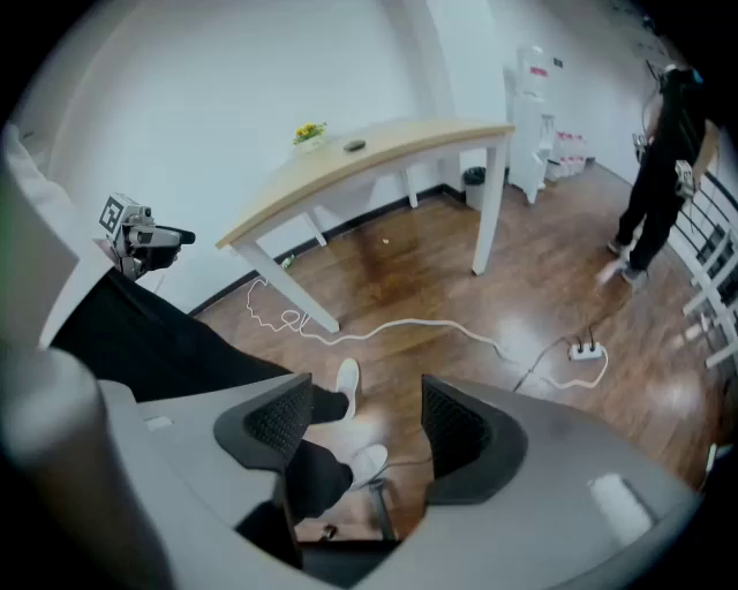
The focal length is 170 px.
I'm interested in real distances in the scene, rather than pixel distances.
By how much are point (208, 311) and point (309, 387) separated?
261.8 centimetres

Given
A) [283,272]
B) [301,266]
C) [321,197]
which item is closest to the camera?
[321,197]

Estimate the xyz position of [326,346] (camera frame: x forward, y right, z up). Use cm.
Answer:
(100.2, -25.6, -32.0)

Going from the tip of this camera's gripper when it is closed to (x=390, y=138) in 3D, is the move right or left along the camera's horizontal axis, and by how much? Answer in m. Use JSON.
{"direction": "right", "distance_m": 0.071}

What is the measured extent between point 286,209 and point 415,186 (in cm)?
143.4

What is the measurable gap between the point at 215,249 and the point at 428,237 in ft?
6.29

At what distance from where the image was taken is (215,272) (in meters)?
1.49

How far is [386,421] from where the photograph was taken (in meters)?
0.69

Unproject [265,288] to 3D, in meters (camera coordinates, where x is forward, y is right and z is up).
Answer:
(1.540, -1.005, 0.042)

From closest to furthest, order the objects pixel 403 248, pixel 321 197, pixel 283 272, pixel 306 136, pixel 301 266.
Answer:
1. pixel 321 197
2. pixel 283 272
3. pixel 306 136
4. pixel 403 248
5. pixel 301 266

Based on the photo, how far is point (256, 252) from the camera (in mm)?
496

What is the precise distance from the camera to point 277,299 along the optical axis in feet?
4.58

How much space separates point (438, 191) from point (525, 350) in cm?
153.5

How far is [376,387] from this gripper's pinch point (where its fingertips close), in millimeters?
799

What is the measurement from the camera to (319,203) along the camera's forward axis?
0.42 metres

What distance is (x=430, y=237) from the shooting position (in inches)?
48.49

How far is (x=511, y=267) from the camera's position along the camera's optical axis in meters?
0.90

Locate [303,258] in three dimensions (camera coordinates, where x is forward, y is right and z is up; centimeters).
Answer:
(158.5, -62.8, 32.7)

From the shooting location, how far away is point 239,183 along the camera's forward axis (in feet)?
3.30

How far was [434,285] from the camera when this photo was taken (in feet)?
3.31

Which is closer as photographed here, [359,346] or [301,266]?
[359,346]

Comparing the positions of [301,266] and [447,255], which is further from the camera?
[301,266]

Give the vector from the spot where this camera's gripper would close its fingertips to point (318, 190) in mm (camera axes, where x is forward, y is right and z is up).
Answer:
(291, -123, 314)

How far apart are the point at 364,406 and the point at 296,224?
58.41 inches

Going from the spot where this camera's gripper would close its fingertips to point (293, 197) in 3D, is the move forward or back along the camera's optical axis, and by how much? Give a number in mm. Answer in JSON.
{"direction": "forward", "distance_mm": 283}

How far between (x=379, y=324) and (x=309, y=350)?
468mm
